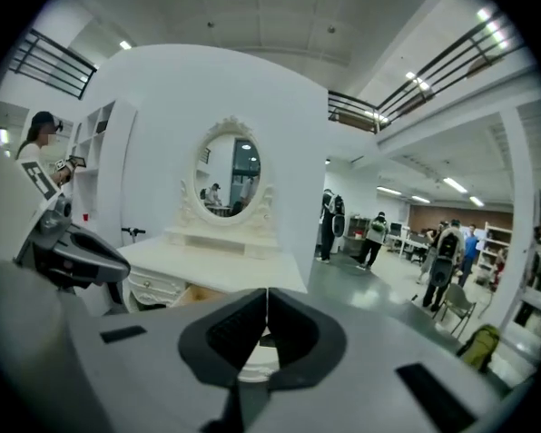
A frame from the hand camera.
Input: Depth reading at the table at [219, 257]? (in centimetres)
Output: 68.3
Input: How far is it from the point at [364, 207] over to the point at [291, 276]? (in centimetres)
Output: 403.8
